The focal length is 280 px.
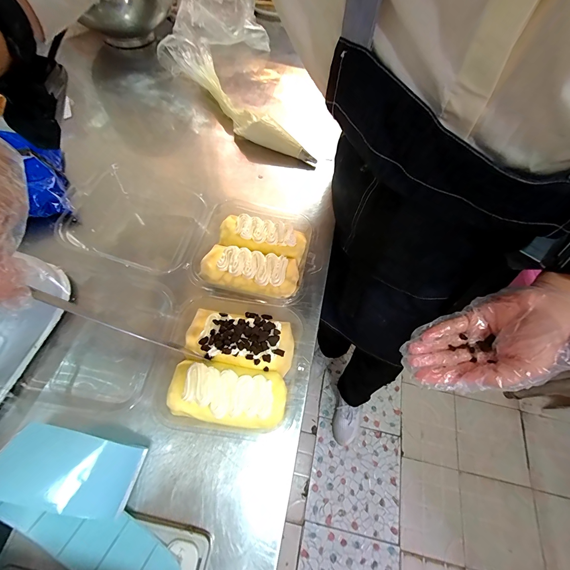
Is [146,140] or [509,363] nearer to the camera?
[509,363]

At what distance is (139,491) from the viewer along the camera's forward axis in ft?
0.86

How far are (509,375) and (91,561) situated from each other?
0.39 m

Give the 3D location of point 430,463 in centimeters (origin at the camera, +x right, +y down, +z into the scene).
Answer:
(50.8, 62.2, 98.6)

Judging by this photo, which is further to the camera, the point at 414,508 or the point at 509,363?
the point at 414,508

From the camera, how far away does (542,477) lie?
984mm

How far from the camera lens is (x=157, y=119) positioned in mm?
500

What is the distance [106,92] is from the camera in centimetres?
52.7

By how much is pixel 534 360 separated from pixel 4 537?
472 millimetres

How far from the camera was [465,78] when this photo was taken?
18.0 centimetres

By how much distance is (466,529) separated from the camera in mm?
894

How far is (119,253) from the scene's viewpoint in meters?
0.39

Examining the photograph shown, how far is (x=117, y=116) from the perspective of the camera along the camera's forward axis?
1.612 ft

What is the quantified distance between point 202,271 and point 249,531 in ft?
0.85

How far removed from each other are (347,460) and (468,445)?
45.2 centimetres

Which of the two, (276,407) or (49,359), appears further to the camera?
(49,359)

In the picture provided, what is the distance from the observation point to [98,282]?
13.53 inches

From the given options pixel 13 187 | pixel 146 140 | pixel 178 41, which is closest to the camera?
pixel 13 187

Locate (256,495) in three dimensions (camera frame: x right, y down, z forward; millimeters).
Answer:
(-27, 202, 270)

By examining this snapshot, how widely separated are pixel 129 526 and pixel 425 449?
3.468 ft

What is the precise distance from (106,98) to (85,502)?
0.62 metres

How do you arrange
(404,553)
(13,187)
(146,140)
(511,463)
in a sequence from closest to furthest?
(13,187)
(146,140)
(404,553)
(511,463)

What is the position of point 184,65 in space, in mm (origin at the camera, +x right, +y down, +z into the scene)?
(-188, -408, 525)
